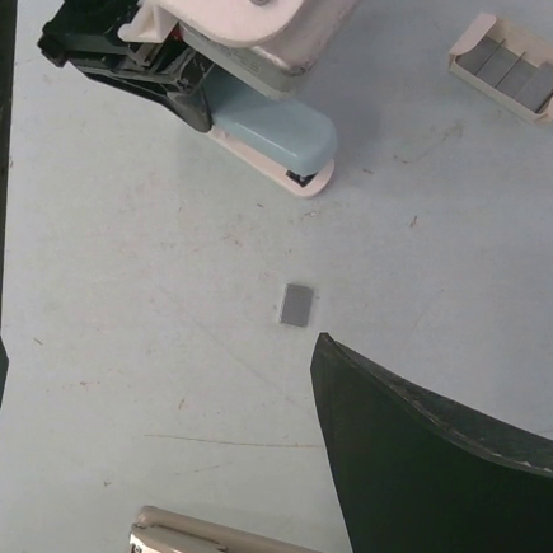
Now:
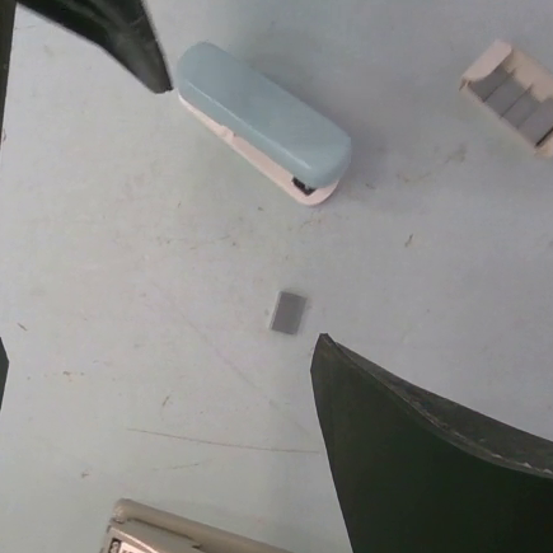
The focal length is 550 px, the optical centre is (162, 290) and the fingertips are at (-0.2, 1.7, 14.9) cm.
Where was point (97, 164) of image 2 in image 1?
[99, 179]
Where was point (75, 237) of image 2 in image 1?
[83, 250]
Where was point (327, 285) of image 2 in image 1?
[333, 274]
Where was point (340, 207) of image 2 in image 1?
[339, 196]
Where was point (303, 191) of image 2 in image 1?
[298, 183]
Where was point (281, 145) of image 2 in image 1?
[269, 139]
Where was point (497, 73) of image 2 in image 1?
[484, 44]
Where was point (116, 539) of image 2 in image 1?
[136, 544]
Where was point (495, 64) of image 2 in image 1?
[480, 36]
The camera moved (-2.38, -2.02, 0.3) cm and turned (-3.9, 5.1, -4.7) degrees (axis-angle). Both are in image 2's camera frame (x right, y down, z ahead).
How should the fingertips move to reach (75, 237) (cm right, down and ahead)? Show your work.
Match in image 1: (83, 250)
Lens distortion: small
With the camera's turn undone = (83, 250) rotated by (3.9, -5.1, 4.7) degrees = (37, 203)
Parallax in x = 37 - 75 = -38 px
Pixels from centre = 37 - 162 = -125 px
Depth = (focal length · move right - pixels from centre · move ahead) / parallax = (550 · (-2.38) - (-125) · 0.3) / (-38) = (-1309 - (-37.5)) / (-38) = -1271.5 / (-38) = 33.5 cm
Right of the camera = (x - centre x) · depth / focal length = (75 - 162) · 33.5 / 550 = -5.3 cm
Down from the camera = (y - centre y) · depth / focal length = (237 - 290) · 33.5 / 550 = -3.2 cm
Offset = (right, down, depth) - fingertips = (-5.3, -3.2, 33.5) - (-0.2, 1.7, 14.9) = (-5.1, -4.9, 18.6) cm
Would closing now pinch that exact spot? no
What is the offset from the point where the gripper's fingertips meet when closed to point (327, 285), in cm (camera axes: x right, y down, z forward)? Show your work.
Match in image 1: (333, 274)
Lens distortion: small
With the camera's turn undone = (333, 274) rotated by (3.9, -5.1, 4.7) degrees = (283, 249)
Parallax in x = 283 - 327 = -44 px
Pixels from centre = 283 - 162 = 121 px
Depth = (focal length · move right - pixels from centre · move ahead) / parallax = (550 · (-2.38) - 121 · 0.3) / (-44) = (-1309 - 36.3) / (-44) = -1345.3 / (-44) = 30.6 cm
Right of the camera = (x - centre x) · depth / focal length = (327 - 162) · 30.6 / 550 = 9.2 cm
Down from the camera = (y - centre y) · depth / focal length = (285 - 290) · 30.6 / 550 = -0.3 cm
Offset = (right, down, depth) - fingertips = (9.2, -0.3, 30.6) - (-0.2, 1.7, 14.9) = (9.4, -2.0, 15.7) cm
Would closing now pinch that exact spot? no
